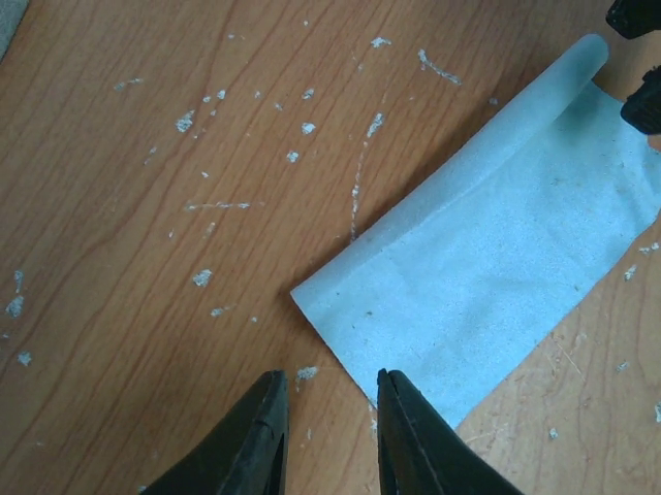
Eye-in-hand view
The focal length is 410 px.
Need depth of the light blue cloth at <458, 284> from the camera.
Around 13.7 cm

